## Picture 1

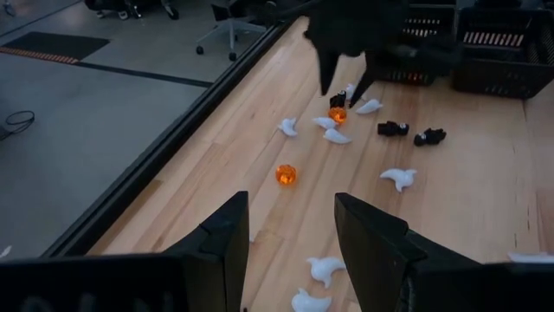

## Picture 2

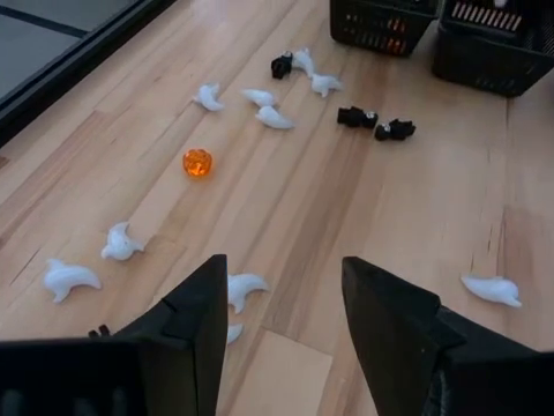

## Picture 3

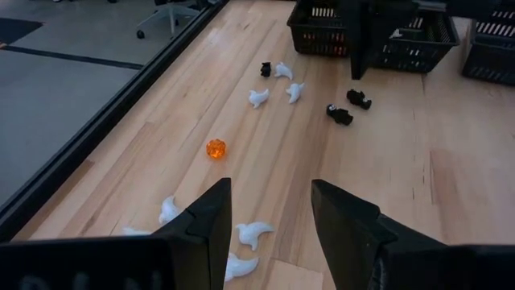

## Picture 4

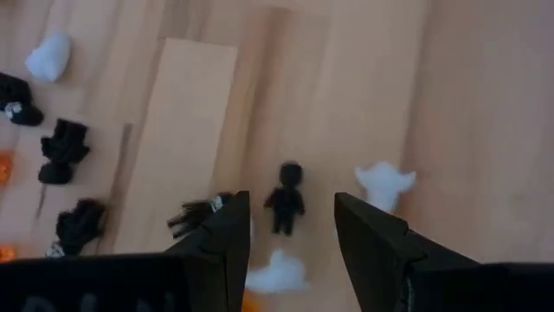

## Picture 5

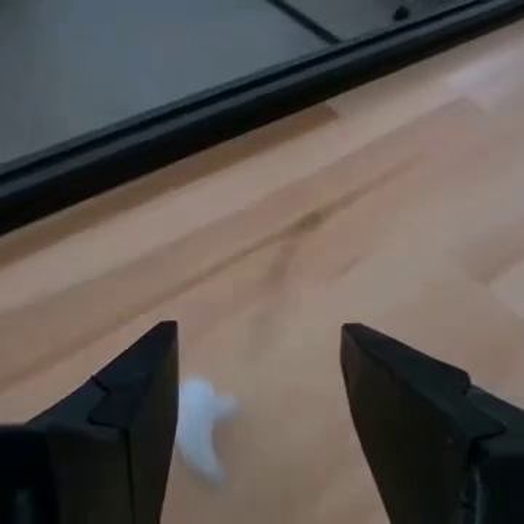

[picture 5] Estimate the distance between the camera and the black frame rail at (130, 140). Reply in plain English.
223 millimeters.
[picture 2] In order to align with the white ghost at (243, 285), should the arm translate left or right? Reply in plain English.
Pretty sure it's left.
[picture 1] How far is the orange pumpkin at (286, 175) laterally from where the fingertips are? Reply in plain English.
Should be 3 millimeters left.
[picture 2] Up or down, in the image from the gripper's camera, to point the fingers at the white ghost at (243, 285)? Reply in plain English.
Down.
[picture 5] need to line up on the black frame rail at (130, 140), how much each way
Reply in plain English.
Jog 61 millimeters left and 35 millimeters up.
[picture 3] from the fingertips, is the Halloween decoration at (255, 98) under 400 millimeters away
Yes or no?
Yes
